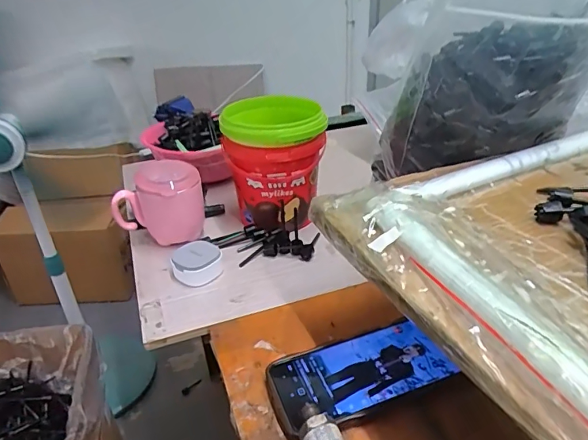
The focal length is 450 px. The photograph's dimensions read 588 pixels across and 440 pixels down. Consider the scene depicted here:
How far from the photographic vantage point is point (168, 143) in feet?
2.420

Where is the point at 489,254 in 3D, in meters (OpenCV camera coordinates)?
(0.133, 0.024, 0.307)

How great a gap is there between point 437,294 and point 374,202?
0.104 meters

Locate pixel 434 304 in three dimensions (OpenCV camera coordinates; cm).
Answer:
(8.5, 5.1, 27.2)

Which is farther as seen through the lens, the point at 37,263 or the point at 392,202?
the point at 37,263

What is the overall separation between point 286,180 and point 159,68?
137.3 centimetres

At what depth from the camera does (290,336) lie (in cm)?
44.8

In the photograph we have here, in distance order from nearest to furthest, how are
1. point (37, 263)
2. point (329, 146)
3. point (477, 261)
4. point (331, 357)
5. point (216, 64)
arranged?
point (477, 261) < point (331, 357) < point (329, 146) < point (37, 263) < point (216, 64)

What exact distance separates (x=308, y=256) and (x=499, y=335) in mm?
331

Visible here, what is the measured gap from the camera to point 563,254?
30.7 cm

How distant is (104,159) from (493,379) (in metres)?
1.051

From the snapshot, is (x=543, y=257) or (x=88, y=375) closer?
(x=543, y=257)

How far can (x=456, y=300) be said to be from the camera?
0.868ft

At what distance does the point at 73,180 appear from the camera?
1.157 meters

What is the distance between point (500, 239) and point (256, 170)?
311 millimetres

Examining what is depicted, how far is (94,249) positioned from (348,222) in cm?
136.8

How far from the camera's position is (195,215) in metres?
0.593

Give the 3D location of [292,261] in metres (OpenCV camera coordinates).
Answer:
(-0.002, 0.051, 0.553)

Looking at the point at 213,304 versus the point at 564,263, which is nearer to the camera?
the point at 564,263

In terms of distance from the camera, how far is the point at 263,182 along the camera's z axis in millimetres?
566

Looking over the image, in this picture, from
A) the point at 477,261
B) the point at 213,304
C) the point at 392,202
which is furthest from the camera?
the point at 213,304

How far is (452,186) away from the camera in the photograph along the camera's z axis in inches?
14.97

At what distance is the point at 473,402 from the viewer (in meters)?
0.381
